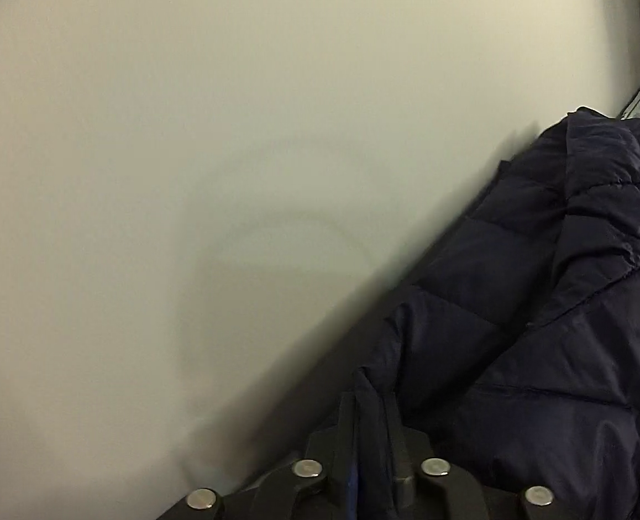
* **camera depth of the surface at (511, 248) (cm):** 14.7
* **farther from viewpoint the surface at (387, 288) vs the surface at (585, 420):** surface at (387, 288)
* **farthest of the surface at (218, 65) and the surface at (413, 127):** surface at (413, 127)
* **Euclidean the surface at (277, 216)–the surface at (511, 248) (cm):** 11.0
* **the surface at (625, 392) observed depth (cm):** 8.0
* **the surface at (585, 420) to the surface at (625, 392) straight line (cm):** 2.5
